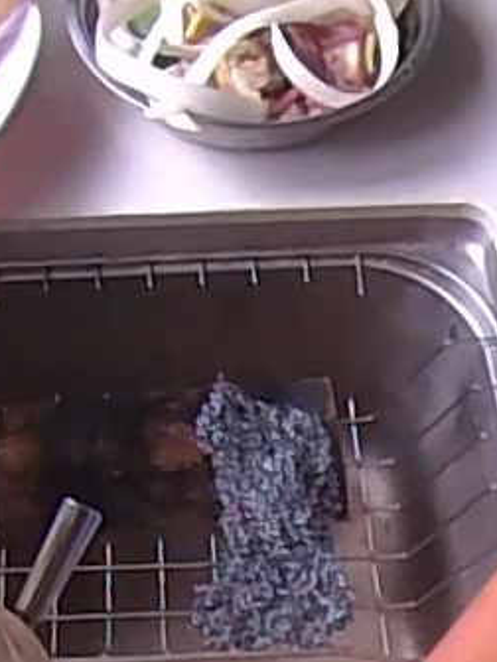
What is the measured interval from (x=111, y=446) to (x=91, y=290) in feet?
0.298

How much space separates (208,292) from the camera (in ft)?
2.067

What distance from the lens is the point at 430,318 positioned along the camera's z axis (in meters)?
0.635

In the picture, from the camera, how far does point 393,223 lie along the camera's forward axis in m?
0.627

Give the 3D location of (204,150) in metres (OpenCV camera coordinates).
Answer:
(-0.025, -0.100, 0.614)

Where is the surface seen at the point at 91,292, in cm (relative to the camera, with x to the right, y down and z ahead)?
(-8.9, -2.2, 62.4)

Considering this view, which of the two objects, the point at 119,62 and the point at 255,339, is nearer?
the point at 119,62

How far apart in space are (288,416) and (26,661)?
41.3 cm

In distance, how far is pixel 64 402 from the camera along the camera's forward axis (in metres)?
0.654

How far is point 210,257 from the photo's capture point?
2.060 feet

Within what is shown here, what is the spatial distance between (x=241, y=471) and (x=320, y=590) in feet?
0.250

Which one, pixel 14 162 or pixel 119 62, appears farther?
pixel 14 162

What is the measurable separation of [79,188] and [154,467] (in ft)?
0.539

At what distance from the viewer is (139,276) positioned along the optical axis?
0.624 metres

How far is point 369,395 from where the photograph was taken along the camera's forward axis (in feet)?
2.203

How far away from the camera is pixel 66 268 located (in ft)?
2.037

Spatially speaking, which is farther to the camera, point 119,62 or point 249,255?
point 249,255

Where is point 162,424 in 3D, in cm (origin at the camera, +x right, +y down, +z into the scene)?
(-5.0, 5.4, 64.3)

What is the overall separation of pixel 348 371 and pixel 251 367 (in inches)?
2.24

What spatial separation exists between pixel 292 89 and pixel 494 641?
317 mm

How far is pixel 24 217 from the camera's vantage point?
0.599 meters
